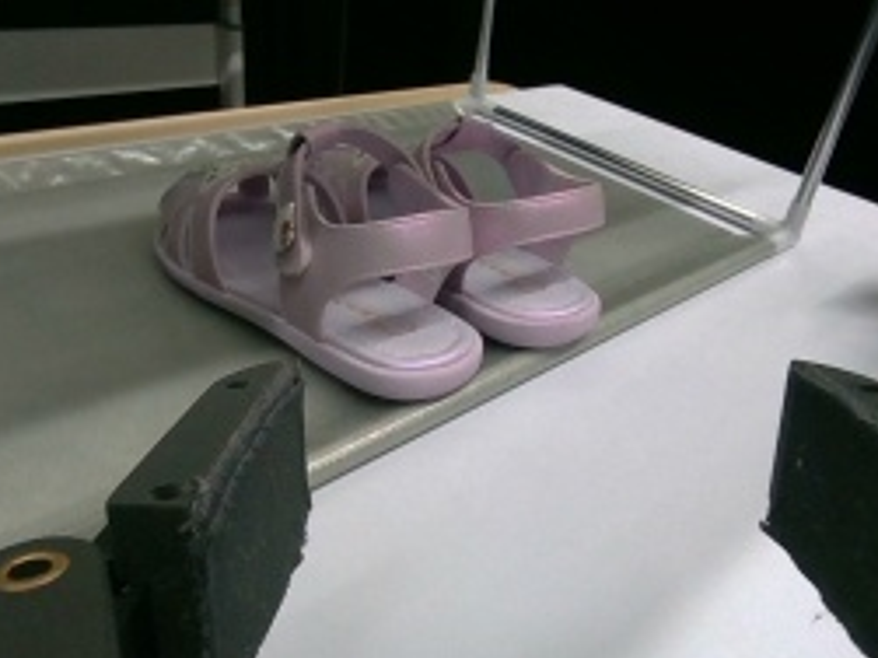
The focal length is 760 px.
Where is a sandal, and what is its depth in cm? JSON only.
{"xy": [320, 239], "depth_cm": 24.4}
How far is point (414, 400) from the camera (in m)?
0.256
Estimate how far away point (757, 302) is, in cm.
37.7
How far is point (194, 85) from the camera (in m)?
1.909
